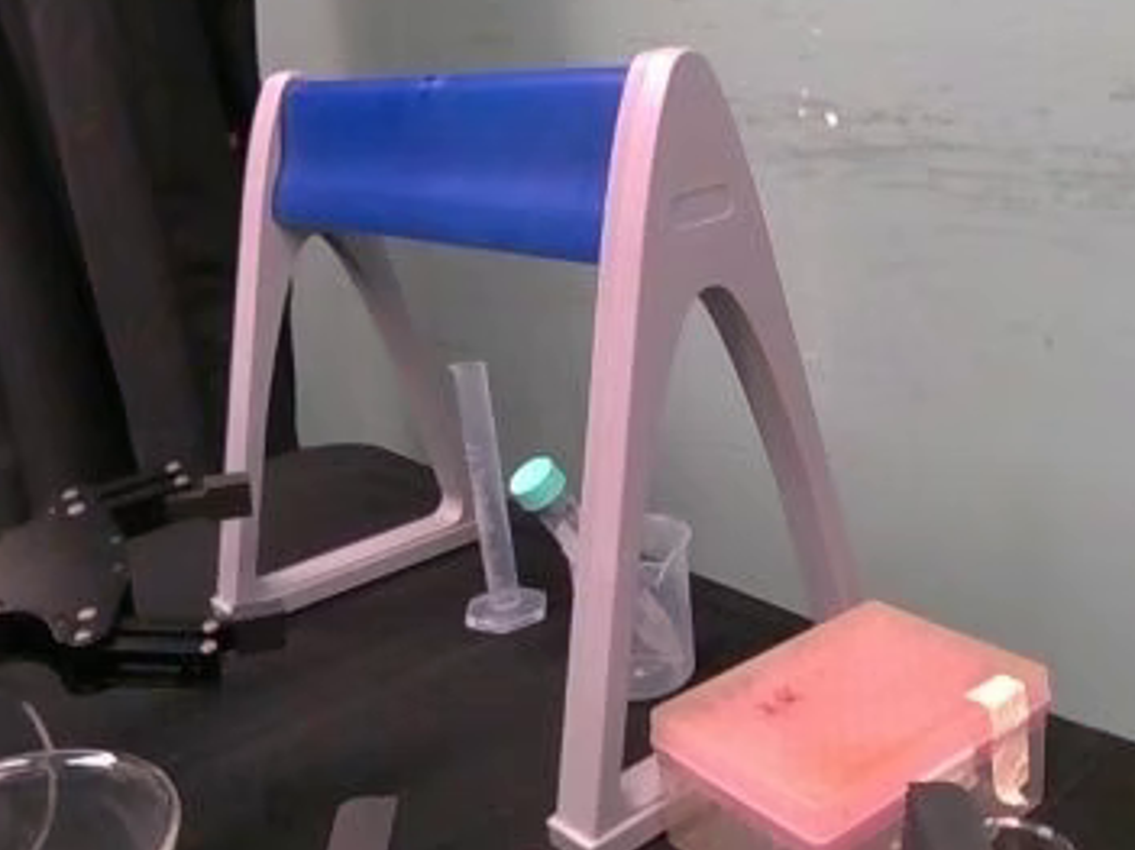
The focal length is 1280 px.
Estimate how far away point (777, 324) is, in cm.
46.7
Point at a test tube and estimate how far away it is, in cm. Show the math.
Location: (512, 605)
Edge pixels: (493, 412), (507, 632)
Size in the image = sqrt((507 - 493)**2 + (632 - 412)**2) = 220 px
Physical size ~ 11.1 cm
Distance = focal length * physical size / size in the image = 1280 * 11.1 / 220 = 64.6 cm
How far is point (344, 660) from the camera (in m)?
0.619
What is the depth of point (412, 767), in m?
0.527
